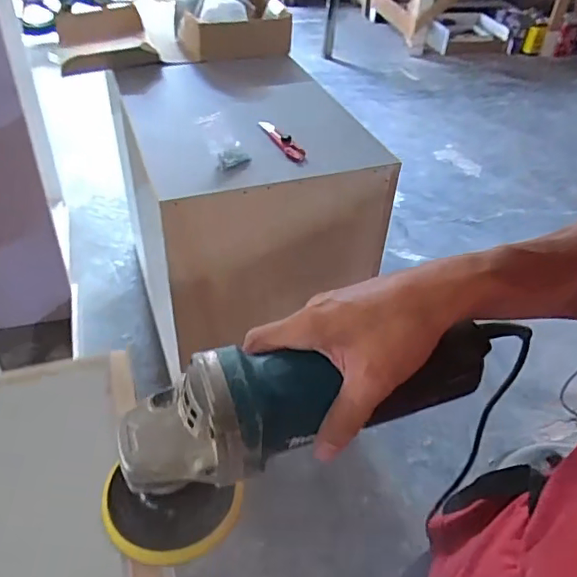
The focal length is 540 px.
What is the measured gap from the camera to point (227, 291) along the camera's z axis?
3.582 ft

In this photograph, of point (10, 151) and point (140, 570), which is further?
point (10, 151)

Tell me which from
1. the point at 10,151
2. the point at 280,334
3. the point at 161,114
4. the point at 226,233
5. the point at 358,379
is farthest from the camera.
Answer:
the point at 10,151

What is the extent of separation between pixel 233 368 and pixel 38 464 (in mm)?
525

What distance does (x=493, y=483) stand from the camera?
1.641ft

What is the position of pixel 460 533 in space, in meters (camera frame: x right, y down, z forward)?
(0.162, 0.229, 0.510)

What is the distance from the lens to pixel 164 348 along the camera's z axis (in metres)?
1.772

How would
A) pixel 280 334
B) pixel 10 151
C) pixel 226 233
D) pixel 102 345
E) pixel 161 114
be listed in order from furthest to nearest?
pixel 102 345, pixel 10 151, pixel 161 114, pixel 226 233, pixel 280 334

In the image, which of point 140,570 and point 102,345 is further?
point 102,345

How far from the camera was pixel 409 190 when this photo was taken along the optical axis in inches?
95.65

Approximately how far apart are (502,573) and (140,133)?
897 millimetres

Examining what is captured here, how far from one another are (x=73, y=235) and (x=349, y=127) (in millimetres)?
1409

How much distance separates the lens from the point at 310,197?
3.304 ft

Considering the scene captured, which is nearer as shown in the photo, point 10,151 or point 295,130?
point 295,130

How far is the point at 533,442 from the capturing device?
5.084ft

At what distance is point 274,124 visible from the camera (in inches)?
43.72

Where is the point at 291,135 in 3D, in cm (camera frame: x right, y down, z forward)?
(0.5, -30.7, 106.4)

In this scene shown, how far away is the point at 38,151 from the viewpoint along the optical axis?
2.027 m

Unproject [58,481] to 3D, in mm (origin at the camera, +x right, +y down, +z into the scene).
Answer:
(-314, 263, 739)

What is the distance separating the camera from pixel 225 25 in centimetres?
133.2

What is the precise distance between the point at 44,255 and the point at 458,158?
196.5 cm

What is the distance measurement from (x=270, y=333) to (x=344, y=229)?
743 mm

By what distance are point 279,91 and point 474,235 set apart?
1.348 metres
